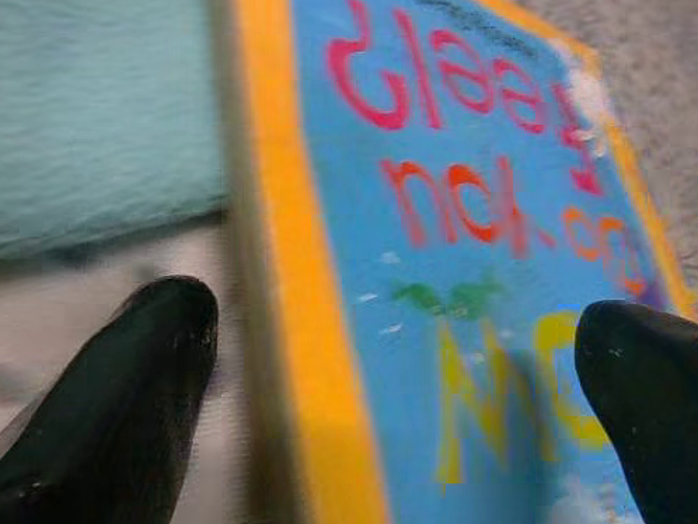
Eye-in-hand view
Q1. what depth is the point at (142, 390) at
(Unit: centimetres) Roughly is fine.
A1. About 7 centimetres

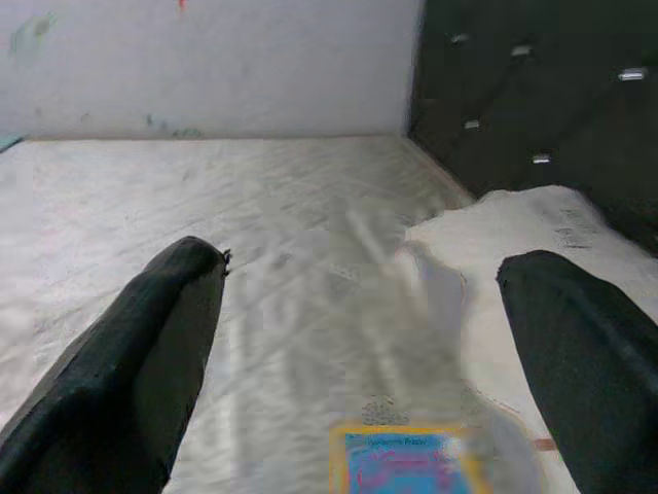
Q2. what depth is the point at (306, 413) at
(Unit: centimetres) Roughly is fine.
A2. About 51 centimetres

